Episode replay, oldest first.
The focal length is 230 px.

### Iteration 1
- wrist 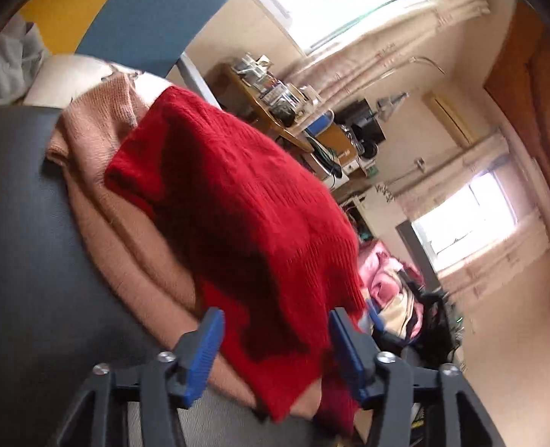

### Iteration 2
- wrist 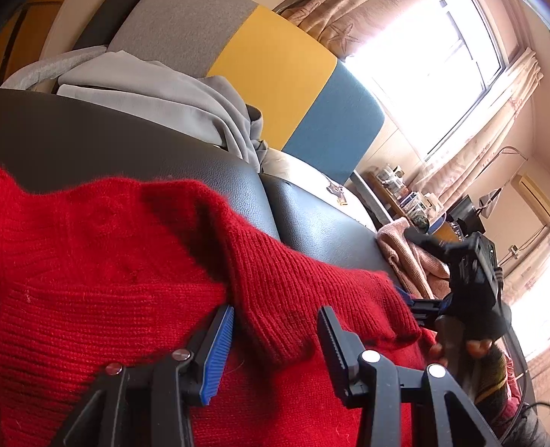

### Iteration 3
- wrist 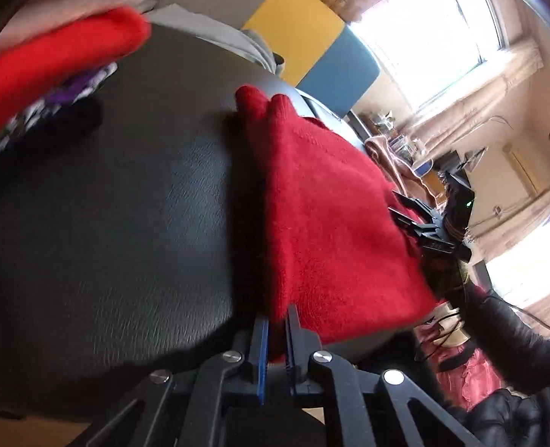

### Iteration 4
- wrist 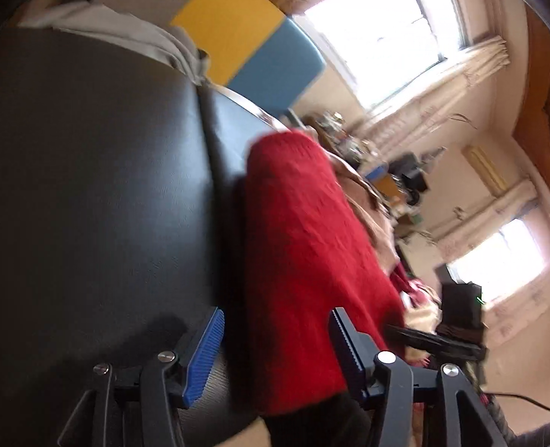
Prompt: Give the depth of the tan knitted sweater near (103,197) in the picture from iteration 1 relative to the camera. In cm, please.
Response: 16.3 cm

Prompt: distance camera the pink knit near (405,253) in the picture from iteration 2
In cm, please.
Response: 40.6 cm

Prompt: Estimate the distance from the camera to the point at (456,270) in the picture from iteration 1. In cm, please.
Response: 219.6 cm

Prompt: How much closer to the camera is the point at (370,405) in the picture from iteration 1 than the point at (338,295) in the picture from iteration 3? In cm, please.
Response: 9.8 cm

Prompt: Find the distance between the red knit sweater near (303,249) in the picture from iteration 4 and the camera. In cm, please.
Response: 16.3 cm

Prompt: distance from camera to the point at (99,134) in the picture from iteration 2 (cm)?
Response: 17.2 cm

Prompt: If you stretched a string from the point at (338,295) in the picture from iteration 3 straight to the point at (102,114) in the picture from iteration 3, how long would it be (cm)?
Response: 22.1 cm

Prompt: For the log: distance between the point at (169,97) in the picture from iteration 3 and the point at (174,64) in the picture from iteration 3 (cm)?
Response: 10.3 cm

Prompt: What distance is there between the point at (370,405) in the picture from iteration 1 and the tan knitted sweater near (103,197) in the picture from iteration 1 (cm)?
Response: 23.0 cm

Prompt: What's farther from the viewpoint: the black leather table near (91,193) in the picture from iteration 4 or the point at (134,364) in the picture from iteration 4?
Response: the black leather table near (91,193) in the picture from iteration 4

